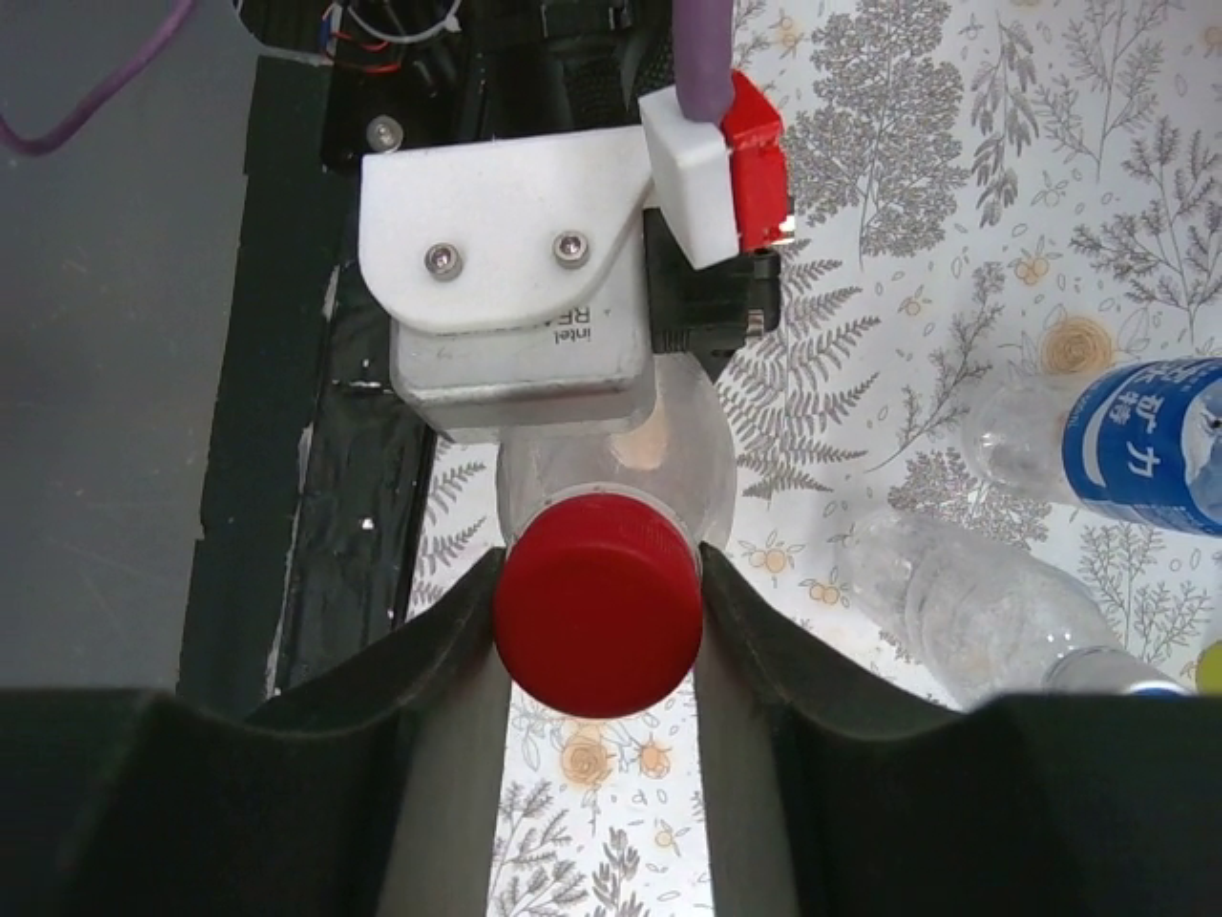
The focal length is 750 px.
Q: What distance is the red cap at pixel [600, 610] from the camera at? Use millimetres. No need to be exact.
A: Roughly 116 millimeters from the viewpoint.
Q: open gripper how much for the red cap at pixel [600, 610]? Use millimetres. No need to be exact.
A: It measures about 32 millimeters.
